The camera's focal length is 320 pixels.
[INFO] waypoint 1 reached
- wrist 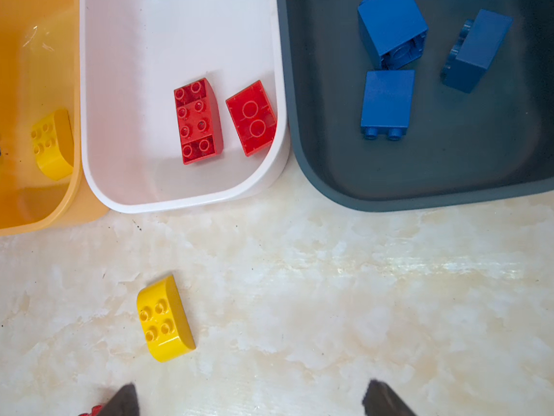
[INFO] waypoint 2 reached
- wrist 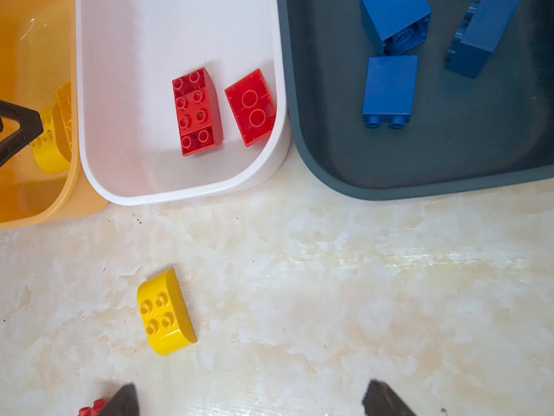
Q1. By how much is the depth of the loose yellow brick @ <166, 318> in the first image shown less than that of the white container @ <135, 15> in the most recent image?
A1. 4.6 centimeters

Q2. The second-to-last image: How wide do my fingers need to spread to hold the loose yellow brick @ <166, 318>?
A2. Around 3.7 centimeters

